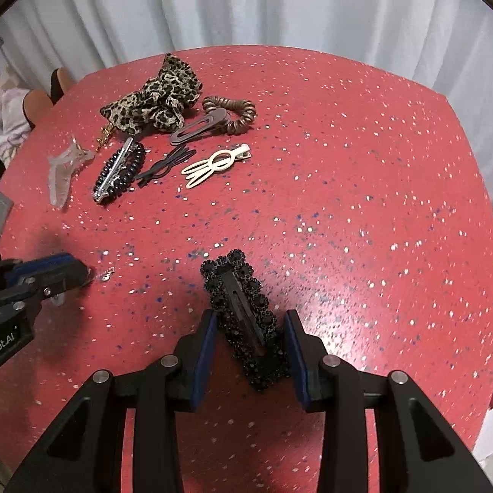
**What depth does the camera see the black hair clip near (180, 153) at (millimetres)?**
174 mm

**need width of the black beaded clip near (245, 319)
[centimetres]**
2.7 cm

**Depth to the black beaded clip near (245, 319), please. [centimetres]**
11.7 cm

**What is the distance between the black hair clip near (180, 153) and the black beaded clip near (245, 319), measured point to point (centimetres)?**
14.2 cm

